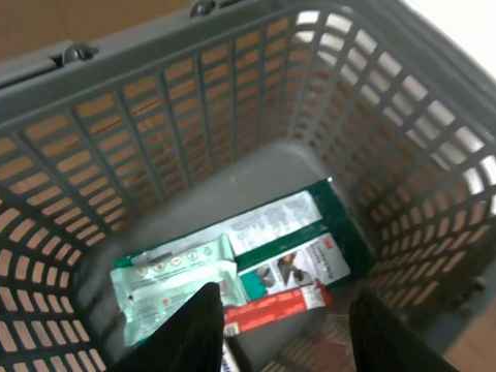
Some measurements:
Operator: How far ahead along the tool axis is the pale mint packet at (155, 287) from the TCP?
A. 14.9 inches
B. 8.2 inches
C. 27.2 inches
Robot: B.
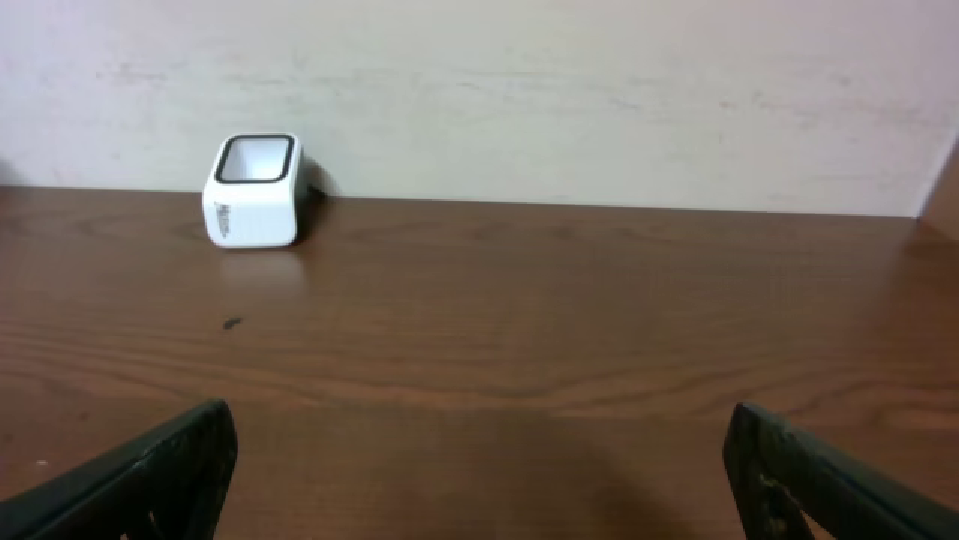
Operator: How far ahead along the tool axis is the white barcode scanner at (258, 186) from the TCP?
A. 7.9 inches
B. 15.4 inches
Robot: B.
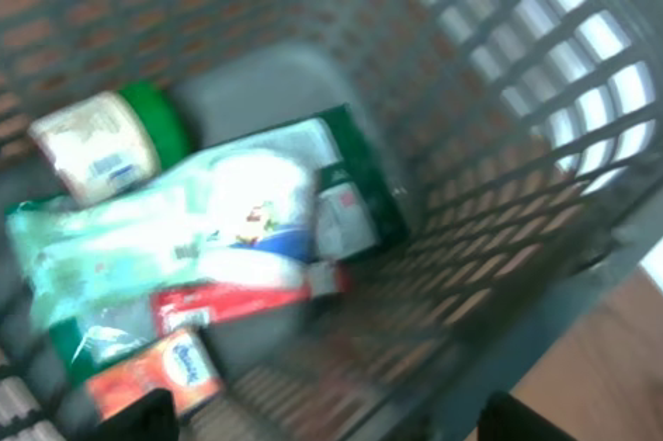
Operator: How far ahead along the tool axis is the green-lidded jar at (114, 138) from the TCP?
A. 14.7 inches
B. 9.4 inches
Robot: B.
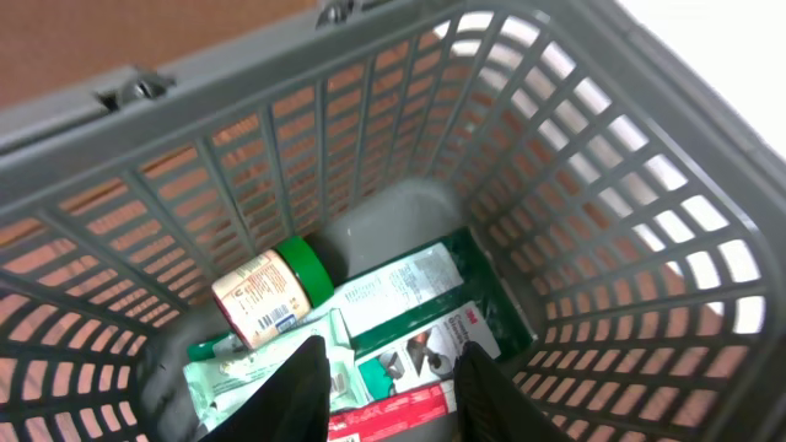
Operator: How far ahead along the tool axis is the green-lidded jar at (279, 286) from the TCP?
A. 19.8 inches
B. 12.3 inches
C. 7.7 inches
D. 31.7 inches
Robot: C.
